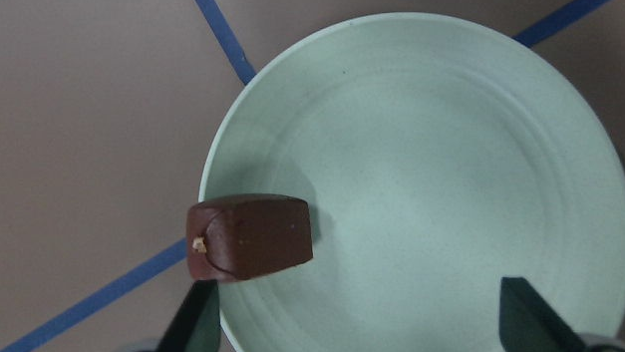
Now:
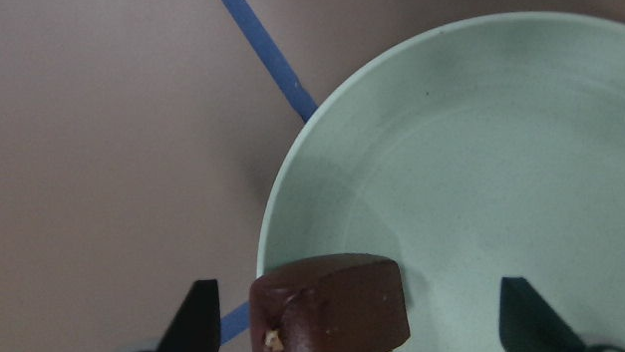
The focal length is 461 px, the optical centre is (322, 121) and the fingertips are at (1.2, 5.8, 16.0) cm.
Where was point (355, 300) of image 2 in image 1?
[266, 223]
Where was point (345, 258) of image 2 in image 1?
[265, 195]
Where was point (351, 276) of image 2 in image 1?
[264, 206]
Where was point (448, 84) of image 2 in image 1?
[360, 65]
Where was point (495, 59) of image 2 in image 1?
[396, 48]
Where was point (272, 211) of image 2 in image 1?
[212, 159]
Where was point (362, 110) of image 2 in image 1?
[290, 82]
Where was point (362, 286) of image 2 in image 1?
[273, 214]
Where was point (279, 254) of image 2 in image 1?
[218, 192]
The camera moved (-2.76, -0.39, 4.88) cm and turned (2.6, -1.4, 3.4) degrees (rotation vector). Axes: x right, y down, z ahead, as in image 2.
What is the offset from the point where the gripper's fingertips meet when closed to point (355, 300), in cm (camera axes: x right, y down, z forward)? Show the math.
Same point in image 1: (266, 223)
Lens distortion: small
Corrected for the turn = (266, 223) rotated by (-2.6, 1.4, -3.4) degrees = (284, 248)
Disparity in x = 284 - 355 = -71 px
Pixels from centre = 284 - 322 = -38 px
Depth = (focal length * move right - pixels from centre * move ahead) / disparity = (461 * (-2.76) - (-38) * 4.88) / (-71) = (-1272.36 - (-185.44)) / (-71) = -1086.92 / (-71) = 15.3 cm
Right of the camera = (x - centre x) * depth / focal length = (355 - 322) * 15.3 / 461 = 1.1 cm
Down from the camera = (y - centre y) * depth / focal length = (300 - 121) * 15.3 / 461 = 5.9 cm
From the fingertips = (right, down, depth) - fingertips = (1.1, 5.9, 15.3) - (1.2, 5.8, 16.0) = (-0.1, 0.1, -0.7) cm
Between the fingers? yes
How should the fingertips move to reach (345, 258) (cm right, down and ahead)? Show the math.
Same point in image 1: (265, 195)
Lens distortion: small
Corrected for the turn = (265, 195) rotated by (-2.6, 1.4, -3.4) degrees = (281, 219)
Disparity in x = 281 - 345 = -64 px
Pixels from centre = 281 - 322 = -41 px
Depth = (focal length * move right - pixels from centre * move ahead) / disparity = (461 * (-2.76) - (-41) * 4.88) / (-64) = (-1272.36 - (-200.08)) / (-64) = -1072.28 / (-64) = 16.8 cm
Right of the camera = (x - centre x) * depth / focal length = (345 - 322) * 16.8 / 461 = 0.8 cm
Down from the camera = (y - centre y) * depth / focal length = (258 - 121) * 16.8 / 461 = 5.0 cm
From the fingertips = (right, down, depth) - fingertips = (0.8, 5.0, 16.8) - (1.2, 5.8, 16.0) = (-0.4, -0.8, 0.8) cm
Between the fingers? maybe
